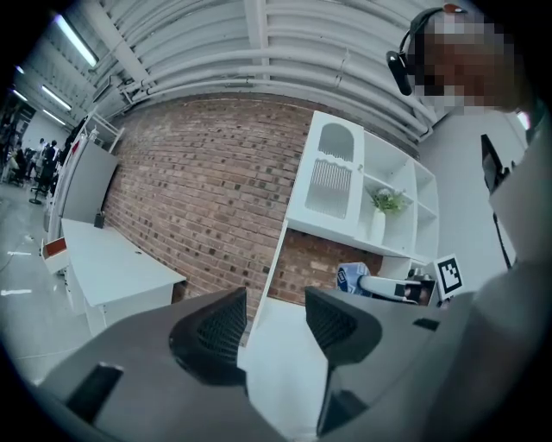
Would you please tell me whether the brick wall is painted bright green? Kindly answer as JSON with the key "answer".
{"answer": "no"}
Estimate the distance between the camera and the small green plant at (388,201).
~0.544 meters
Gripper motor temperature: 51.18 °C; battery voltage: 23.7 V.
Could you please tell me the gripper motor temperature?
It is 51.18 °C.
Kindly provide the distance between the white vase at (379,227) and the small green plant at (388,201).
~0.145 meters
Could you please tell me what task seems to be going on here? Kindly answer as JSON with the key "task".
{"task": "moving a hand-held or robot gripper around white furniture, possibly to handle items there"}
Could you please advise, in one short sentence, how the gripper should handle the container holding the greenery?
Grip its body gently and keep it upright, taking care not to crush the leaves.
how far away is the white vase at (379,227) from the camera in this shot
~0.591 meters
